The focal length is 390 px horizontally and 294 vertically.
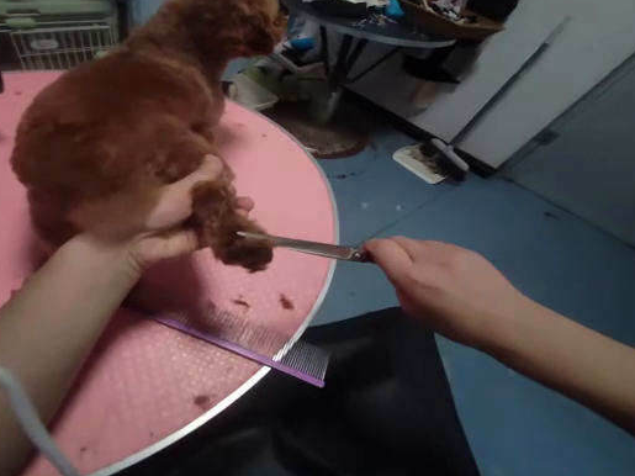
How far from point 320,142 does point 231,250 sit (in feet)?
5.318

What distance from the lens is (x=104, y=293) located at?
10.66 inches

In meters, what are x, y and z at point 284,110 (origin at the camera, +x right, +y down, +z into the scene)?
(-0.166, -0.864, 1.879)

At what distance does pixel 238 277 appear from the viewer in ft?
1.483

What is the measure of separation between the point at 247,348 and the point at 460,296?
0.221 metres

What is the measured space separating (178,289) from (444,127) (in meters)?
1.817

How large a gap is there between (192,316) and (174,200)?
7.55 inches

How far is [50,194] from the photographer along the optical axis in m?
0.253

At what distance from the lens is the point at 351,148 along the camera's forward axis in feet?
5.967

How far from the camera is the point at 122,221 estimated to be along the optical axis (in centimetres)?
25.3

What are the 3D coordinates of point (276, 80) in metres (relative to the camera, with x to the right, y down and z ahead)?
(-0.208, -1.093, 1.875)

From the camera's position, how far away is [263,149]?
1.916 ft

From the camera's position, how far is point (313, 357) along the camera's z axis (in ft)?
1.369

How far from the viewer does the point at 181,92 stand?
0.337 metres

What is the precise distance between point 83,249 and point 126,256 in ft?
0.095

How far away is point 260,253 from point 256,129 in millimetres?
420

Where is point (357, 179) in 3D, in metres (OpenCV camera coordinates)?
(0.176, -0.340, 1.711)

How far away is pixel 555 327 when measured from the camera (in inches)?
11.60
